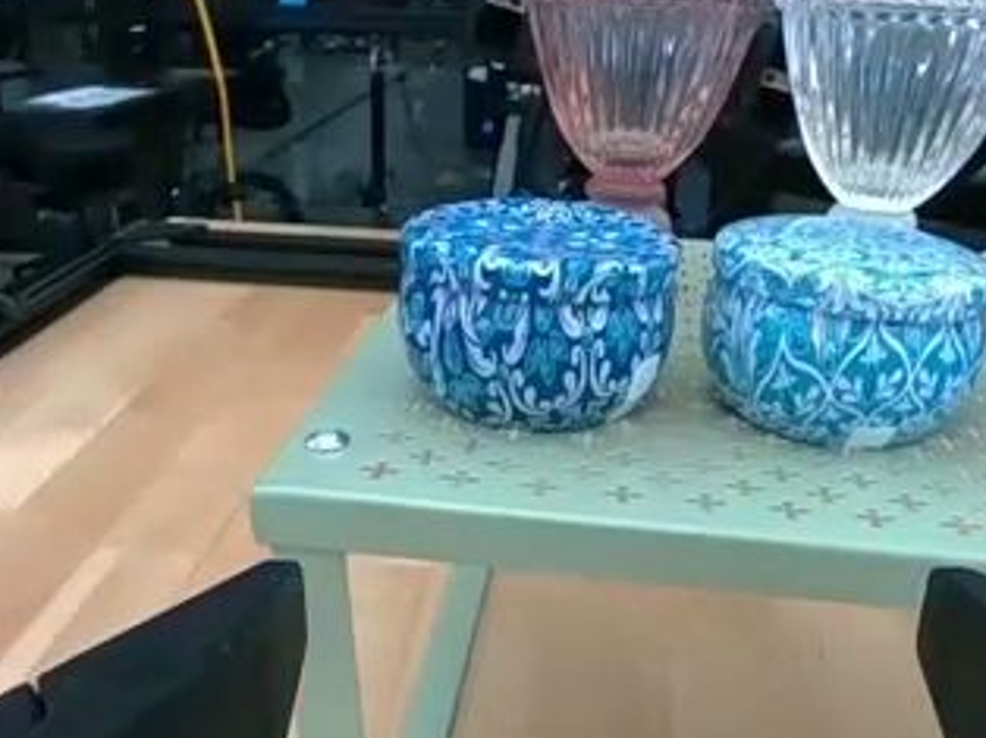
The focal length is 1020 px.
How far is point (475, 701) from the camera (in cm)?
34.6
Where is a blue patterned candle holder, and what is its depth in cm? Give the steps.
Position in the image: (538, 277)
Endpoints: (399, 306), (668, 321)
Span in the image = √((668 − 399)² + (321 − 306)²) = 269 px
Actual span ≈ 5.8 cm
Depth = focal length × actual span ÷ span in the image = 1020 × 5.8 ÷ 269 = 22.0 cm
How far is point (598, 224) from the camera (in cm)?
23.1
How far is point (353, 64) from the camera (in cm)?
313.6
